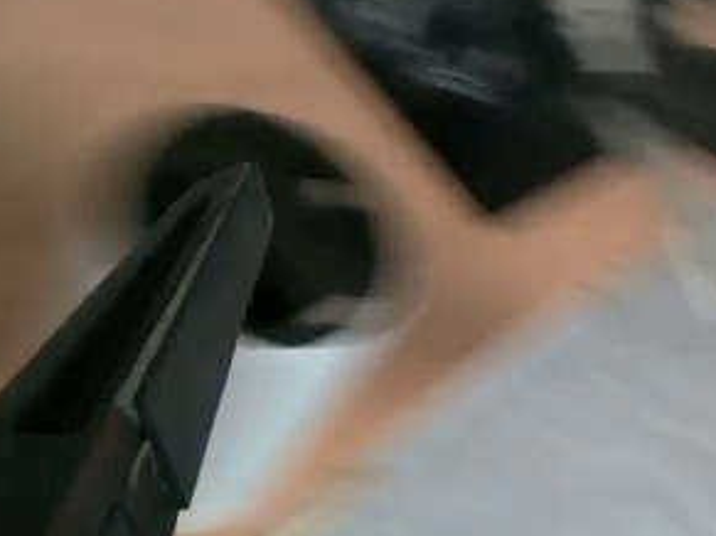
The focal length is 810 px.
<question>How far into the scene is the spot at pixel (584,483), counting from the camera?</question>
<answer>Approximately 166.0 cm</answer>
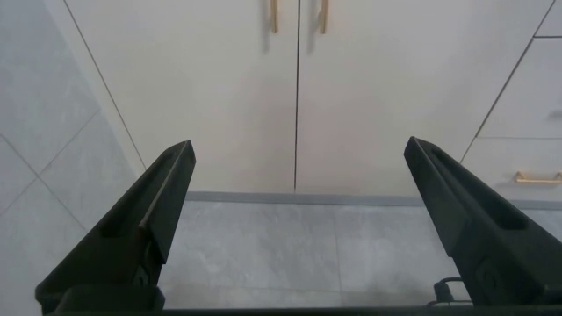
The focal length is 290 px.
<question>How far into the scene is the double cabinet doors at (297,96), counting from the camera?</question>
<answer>Approximately 60.9 cm</answer>
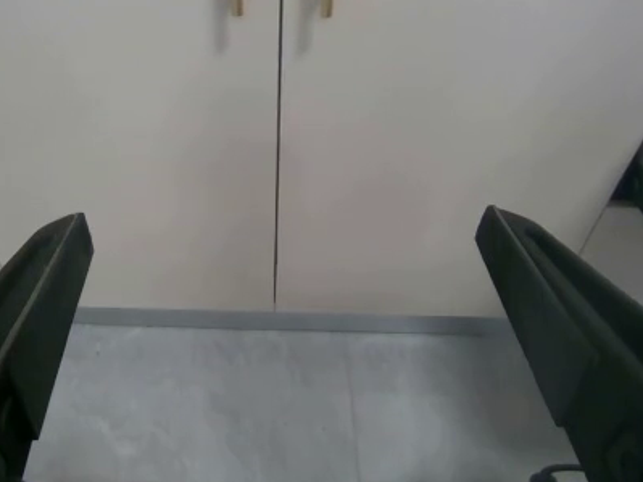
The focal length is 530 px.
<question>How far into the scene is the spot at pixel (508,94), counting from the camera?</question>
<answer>Approximately 59.4 cm</answer>
